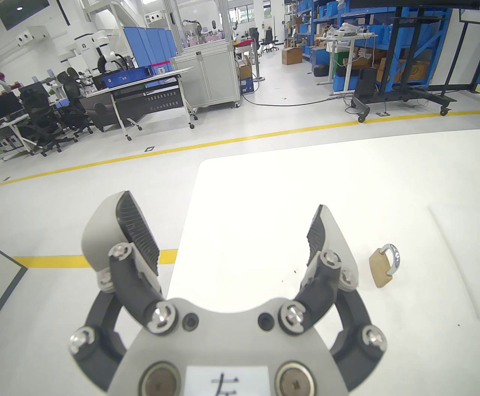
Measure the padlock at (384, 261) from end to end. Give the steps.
Actual size ~ 4.1 cm
Endpoints: (380, 248), (391, 279)
Size in pixels = sqrt((391 - 380)**2 + (279 - 248)**2) = 33 px
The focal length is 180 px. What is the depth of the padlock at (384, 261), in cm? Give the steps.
Distance from the camera = focal length * actual size / size in pixels = 180 * 4.1 / 33 = 22.4 cm
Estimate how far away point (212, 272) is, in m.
0.300
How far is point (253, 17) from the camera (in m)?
5.305
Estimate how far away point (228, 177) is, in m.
0.467
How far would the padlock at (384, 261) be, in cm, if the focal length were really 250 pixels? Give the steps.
Distance from the camera = focal length * actual size / size in pixels = 250 * 4.1 / 33 = 31.1 cm
